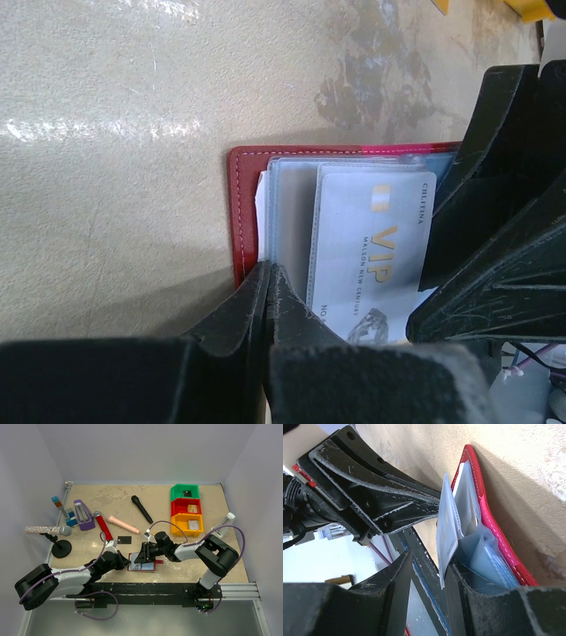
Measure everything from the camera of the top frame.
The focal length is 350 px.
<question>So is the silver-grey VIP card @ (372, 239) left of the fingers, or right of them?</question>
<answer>The answer is right.</answer>
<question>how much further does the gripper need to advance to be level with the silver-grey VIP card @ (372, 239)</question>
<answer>Around 0.010m forward.</answer>
